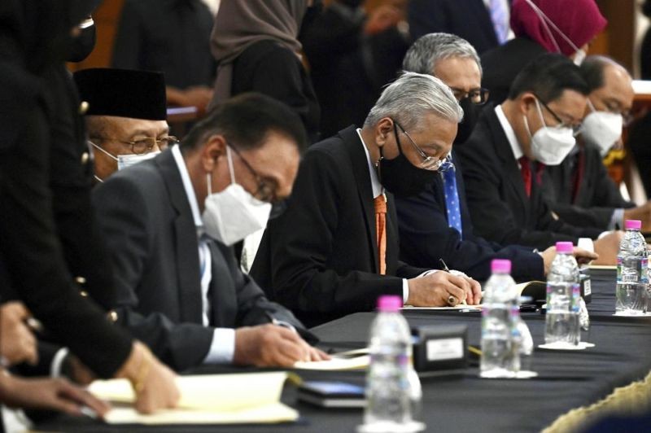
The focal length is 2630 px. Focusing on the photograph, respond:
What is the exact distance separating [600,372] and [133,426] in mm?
1781

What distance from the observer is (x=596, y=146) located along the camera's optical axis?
15.2 m

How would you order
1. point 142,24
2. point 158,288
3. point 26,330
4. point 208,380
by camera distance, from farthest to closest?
point 142,24 > point 158,288 > point 208,380 > point 26,330

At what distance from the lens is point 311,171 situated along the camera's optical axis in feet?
27.9

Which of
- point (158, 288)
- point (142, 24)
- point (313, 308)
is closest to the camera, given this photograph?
point (158, 288)

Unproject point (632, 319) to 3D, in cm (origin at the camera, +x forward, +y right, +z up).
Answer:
(806, 94, -32)

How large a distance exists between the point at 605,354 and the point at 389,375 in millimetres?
2090

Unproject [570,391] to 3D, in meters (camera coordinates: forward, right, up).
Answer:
(5.52, 0.51, -0.37)

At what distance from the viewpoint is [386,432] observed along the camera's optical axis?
14.8ft

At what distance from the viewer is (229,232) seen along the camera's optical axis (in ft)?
21.2

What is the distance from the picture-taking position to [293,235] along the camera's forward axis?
8281mm

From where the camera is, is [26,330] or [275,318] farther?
[275,318]

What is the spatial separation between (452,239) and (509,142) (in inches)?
83.2

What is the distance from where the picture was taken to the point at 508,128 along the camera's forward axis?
1217 cm

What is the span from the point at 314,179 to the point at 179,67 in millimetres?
6308

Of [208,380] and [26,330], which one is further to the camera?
[208,380]

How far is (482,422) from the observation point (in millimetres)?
4816

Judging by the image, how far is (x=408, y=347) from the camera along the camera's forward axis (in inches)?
188

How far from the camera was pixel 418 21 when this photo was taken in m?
14.5

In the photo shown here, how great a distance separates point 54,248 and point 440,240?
5.41 m

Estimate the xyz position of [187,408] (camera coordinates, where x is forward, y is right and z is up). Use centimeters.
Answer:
(477, -25, -35)

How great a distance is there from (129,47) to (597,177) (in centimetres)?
298

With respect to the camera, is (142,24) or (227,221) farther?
(142,24)
